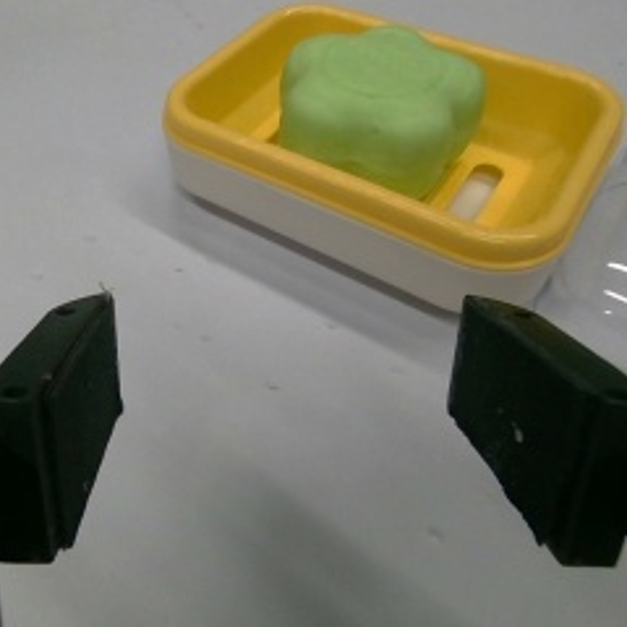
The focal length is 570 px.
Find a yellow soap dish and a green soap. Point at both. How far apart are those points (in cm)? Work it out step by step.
Yellow soap dish: pixel (448, 254), depth ≈ 14.5 cm
Green soap: pixel (382, 95), depth ≈ 16.2 cm
Offset in the image plane ≈ 4.9 cm
Depth offset = 16.2 - 14.5 = 1.7 cm
Total distance = sqrt(offset in the image plane^2 + depth offset^2) = sqrt(4.9^2 + 1.7^2) = 5.2 cm
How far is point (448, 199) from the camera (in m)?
0.19
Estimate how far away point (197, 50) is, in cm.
27.3
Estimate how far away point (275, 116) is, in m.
0.22
